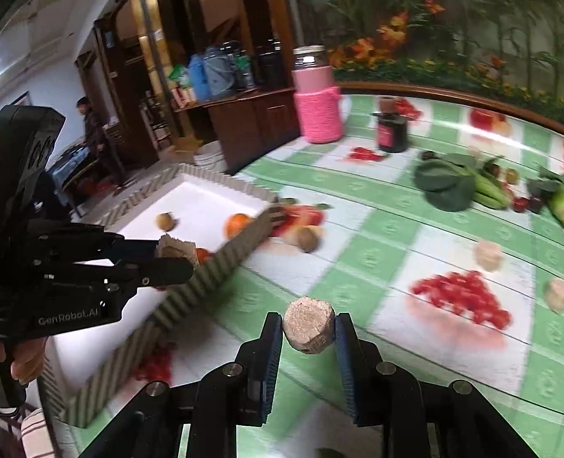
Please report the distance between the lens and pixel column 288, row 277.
about 23.0 cm

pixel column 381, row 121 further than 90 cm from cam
no

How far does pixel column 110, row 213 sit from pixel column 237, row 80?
about 141.3 cm

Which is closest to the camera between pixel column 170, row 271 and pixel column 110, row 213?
pixel column 170, row 271

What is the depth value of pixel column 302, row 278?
about 22.6 cm

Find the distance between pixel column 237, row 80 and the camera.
about 141.0 cm

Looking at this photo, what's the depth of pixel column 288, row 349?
about 17.5 cm

